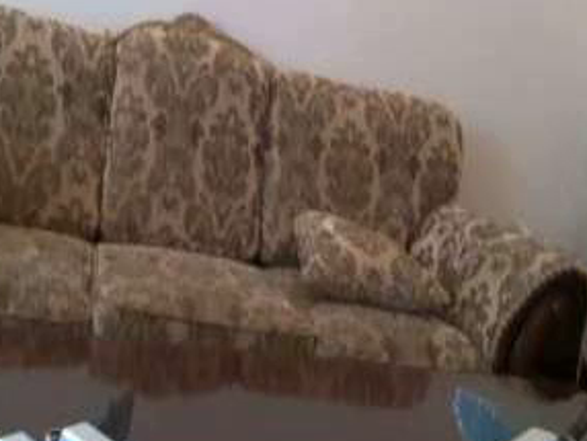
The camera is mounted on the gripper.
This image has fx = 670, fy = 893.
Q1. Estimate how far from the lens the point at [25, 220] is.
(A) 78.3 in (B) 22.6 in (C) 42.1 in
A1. (A)

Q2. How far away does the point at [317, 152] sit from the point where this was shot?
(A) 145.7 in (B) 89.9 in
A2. (B)

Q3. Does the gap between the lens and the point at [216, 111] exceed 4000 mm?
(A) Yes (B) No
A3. (B)

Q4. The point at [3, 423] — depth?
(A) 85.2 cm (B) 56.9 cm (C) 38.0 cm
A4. (A)

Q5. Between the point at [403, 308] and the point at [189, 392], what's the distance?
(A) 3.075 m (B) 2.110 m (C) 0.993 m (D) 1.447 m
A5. (C)

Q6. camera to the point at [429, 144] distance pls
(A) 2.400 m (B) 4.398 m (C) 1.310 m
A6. (A)

